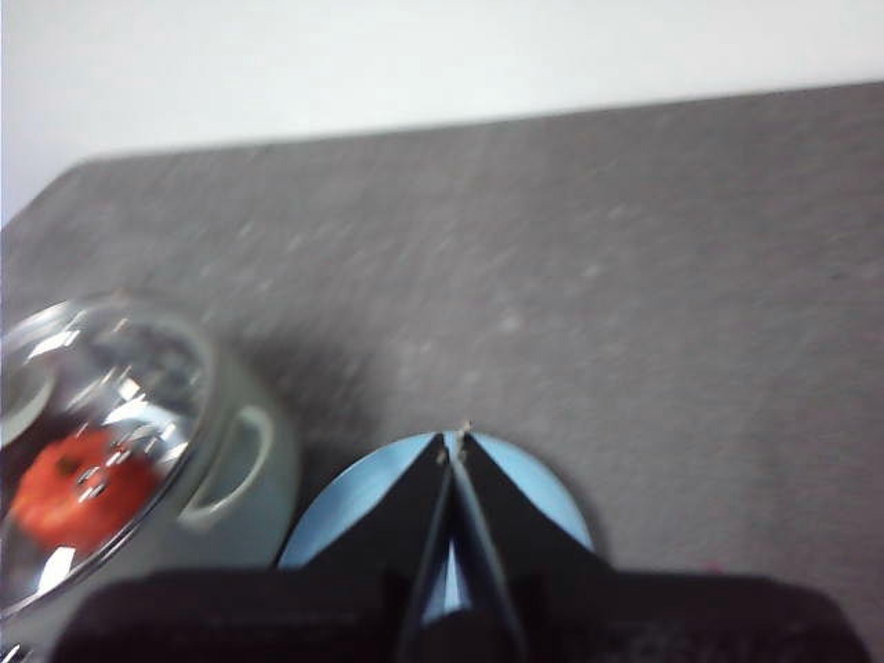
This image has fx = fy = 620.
Give me the in-plane correction for aiming the gripper at the small orange-red pumpkin at [82, 486].
[A] right 22 cm, then down 15 cm
[B] left 22 cm, then up 15 cm
[C] left 22 cm, then down 15 cm
[D] right 22 cm, then up 15 cm
C
How far forward of the tool tip is the small orange-red pumpkin at [82, 486], along the tool axis?
[A] 20 cm
[B] 30 cm
[C] 68 cm
[D] 45 cm
A
